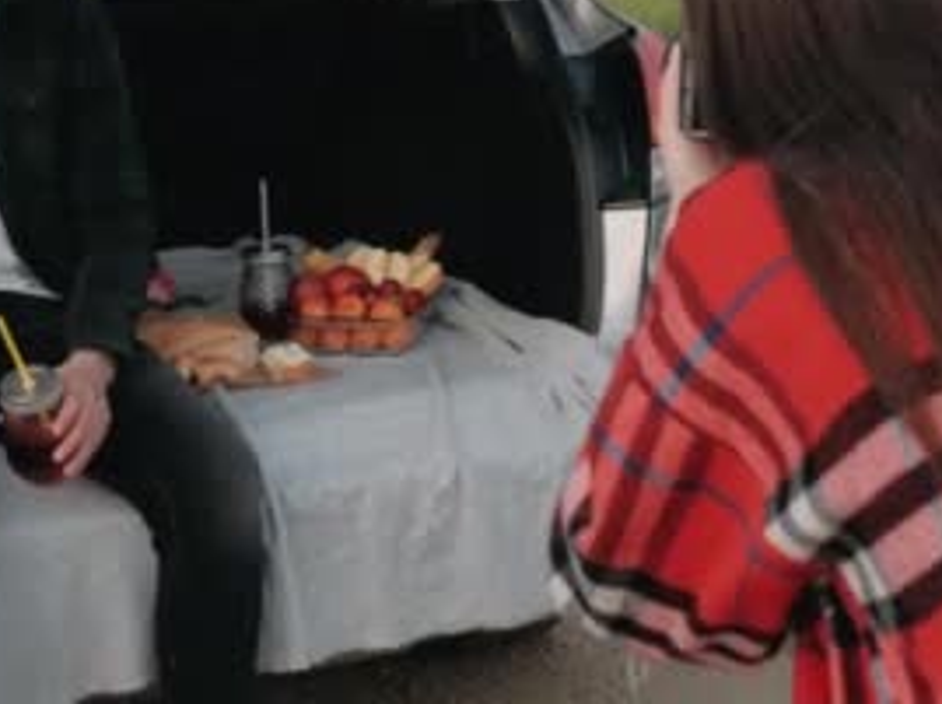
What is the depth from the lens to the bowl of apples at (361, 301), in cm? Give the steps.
Edge pixels: (294, 286), (442, 286)
True size across the line of sight ~ 25.7 cm
Size in the image = 442 - 294 = 148 px
Focal length ~ 2250 px
Distance = focal length * true size / size in the image = 2250 * 25.7 / 148 = 390.7 cm
